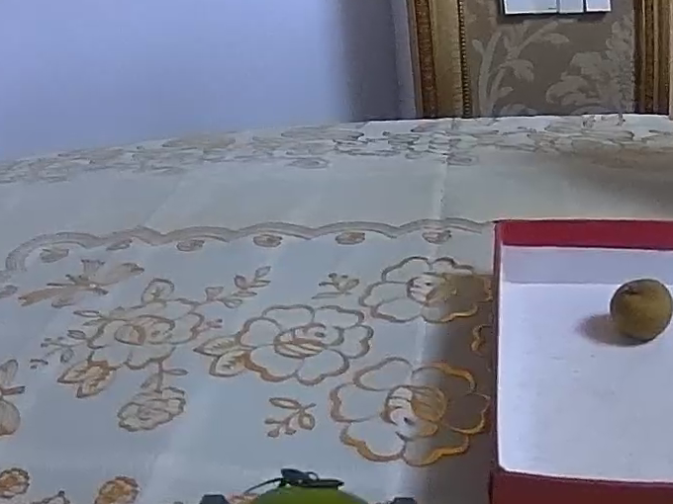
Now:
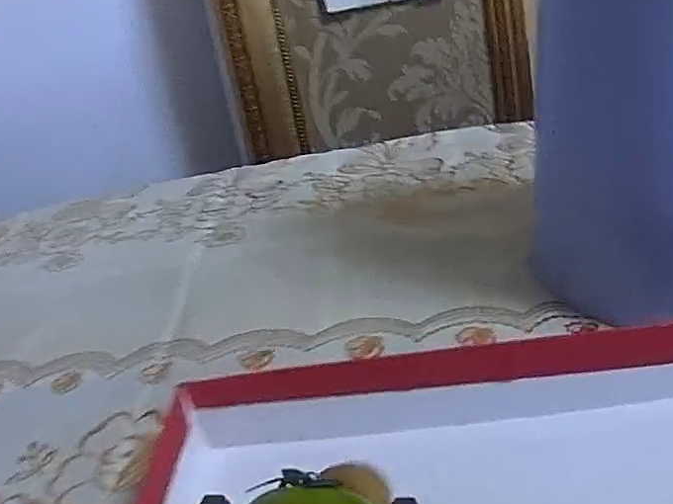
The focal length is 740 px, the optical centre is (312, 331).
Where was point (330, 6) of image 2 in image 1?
[507, 8]
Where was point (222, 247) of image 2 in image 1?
[462, 166]
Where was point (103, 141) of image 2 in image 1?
[280, 101]
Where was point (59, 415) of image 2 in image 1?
[352, 257]
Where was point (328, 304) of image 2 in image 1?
[570, 209]
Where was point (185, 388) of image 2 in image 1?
[500, 227]
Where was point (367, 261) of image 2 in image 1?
[593, 187]
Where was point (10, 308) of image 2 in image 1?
[267, 190]
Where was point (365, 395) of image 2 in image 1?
[637, 250]
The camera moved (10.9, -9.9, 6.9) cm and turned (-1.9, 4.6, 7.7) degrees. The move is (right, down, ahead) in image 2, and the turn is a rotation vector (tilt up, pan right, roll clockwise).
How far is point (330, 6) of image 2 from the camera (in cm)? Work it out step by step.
Match in image 1: (507, 8)
Lens distortion: too large to triangulate
Depth by eye: about 86.1 cm
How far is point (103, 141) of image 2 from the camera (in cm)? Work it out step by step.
Match in image 1: (280, 101)
Lens distortion: too large to triangulate
Depth by eye: about 96.5 cm
